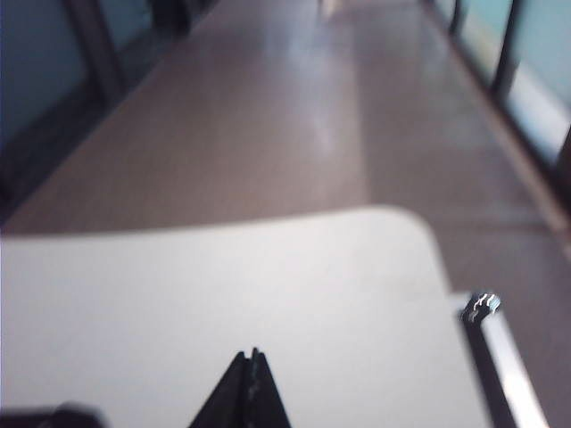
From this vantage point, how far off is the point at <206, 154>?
~1.97 meters
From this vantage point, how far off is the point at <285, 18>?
~3.63 meters
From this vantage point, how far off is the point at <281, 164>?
~1.84 meters
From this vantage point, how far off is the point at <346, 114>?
~2.16 meters
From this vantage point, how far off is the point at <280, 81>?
~2.57 meters
